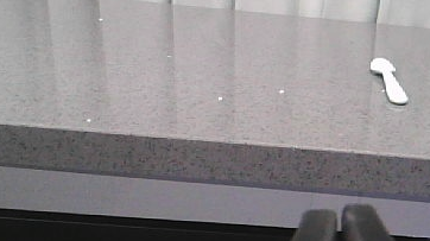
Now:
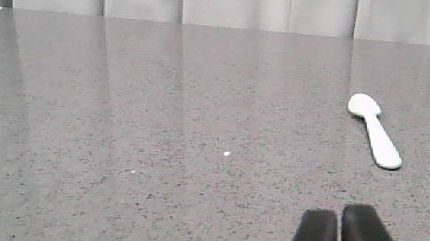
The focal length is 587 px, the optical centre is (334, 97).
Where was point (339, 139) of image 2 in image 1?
[362, 87]
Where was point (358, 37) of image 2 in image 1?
[380, 22]
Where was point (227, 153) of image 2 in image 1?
[281, 91]
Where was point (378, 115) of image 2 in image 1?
[393, 72]
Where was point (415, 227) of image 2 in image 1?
[413, 134]
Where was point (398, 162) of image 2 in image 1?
[405, 100]
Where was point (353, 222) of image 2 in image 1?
on the gripper
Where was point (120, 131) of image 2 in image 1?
[204, 76]
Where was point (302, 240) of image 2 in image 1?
on the gripper
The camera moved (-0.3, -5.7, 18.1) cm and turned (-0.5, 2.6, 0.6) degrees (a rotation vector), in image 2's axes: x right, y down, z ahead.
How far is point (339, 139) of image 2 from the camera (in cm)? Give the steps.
Same point in image 1: (362, 87)
Lens distortion: small
Corrected for the turn = (362, 87) rotated by (0.5, -2.6, -0.6) degrees = (335, 82)
Parallax in y = 82 - 139 = -57 px
Pixels from centre = 82 - 97 = -15 px
Depth = (focal length · move down - pixels from centre · move ahead) / parallax = (587 · (-5.7) - (-15) · 18.1) / (-57) = (-3345.9 - (-271.5)) / (-57) = -3074.4 / (-57) = 53.9 cm
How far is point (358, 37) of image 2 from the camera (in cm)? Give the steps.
Same point in image 1: (380, 22)
Lens distortion: small
Corrected for the turn = (380, 22) rotated by (0.5, -2.6, -0.6) degrees = (353, 17)
Parallax in y = 17 - 37 = -20 px
Pixels from centre = 17 - 97 = -80 px
Depth = (focal length · move down - pixels from centre · move ahead) / parallax = (587 · (-5.7) - (-80) · 18.1) / (-20) = (-3345.9 - (-1448)) / (-20) = -1897.9 / (-20) = 94.9 cm
